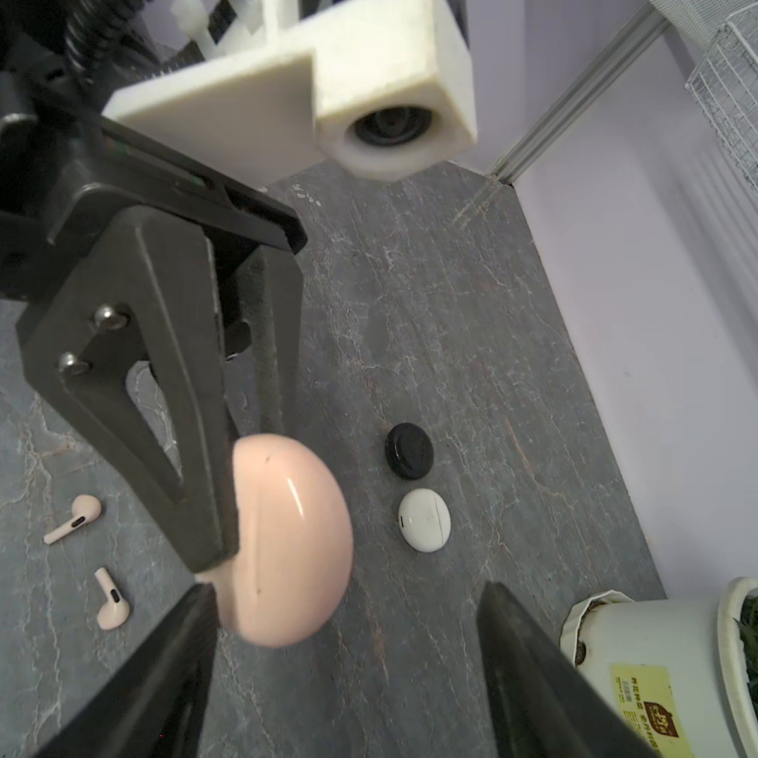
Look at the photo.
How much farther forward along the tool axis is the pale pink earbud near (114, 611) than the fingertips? 102 mm
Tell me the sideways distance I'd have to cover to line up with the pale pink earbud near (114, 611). left 138 mm
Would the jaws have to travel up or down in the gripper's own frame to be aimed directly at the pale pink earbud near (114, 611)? down
